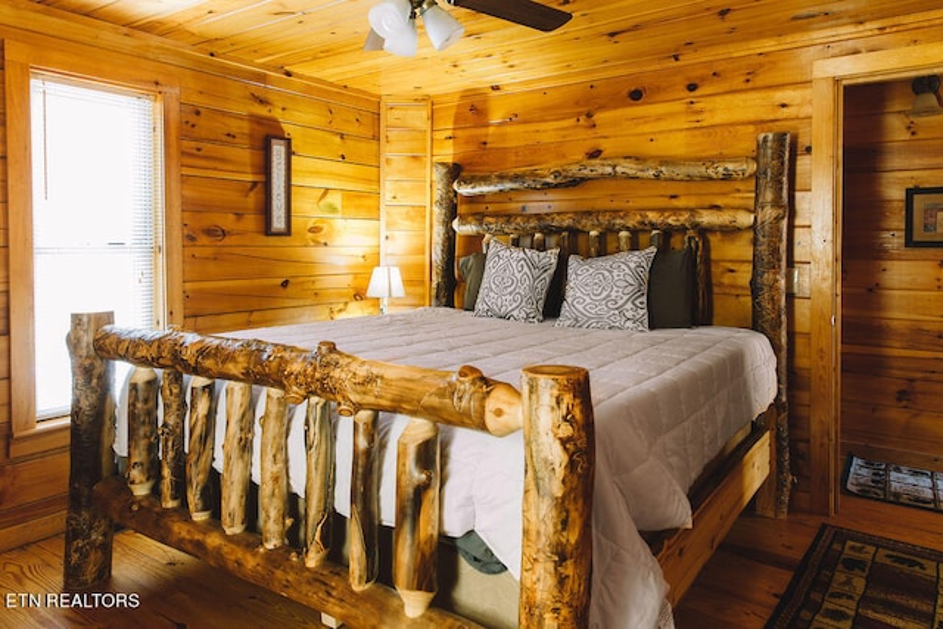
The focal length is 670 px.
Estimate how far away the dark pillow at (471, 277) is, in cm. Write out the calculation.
Opposite edges: (473, 252), (466, 310)
Physical span ~ 32.2 cm
Span in the image = sqrt((473 - 466)**2 + (310 - 252)**2) = 58 px
Distance from the camera = focal length * physical span / span in the image = 670 * 32.2 / 58 = 372.0 cm
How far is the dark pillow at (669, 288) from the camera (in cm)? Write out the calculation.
Opposite edges: (670, 248), (673, 328)
Physical span ~ 36.5 cm
Span in the image = sqrt((673 - 670)**2 + (328 - 248)**2) = 80 px
Distance from the camera = focal length * physical span / span in the image = 670 * 36.5 / 80 = 305.7 cm
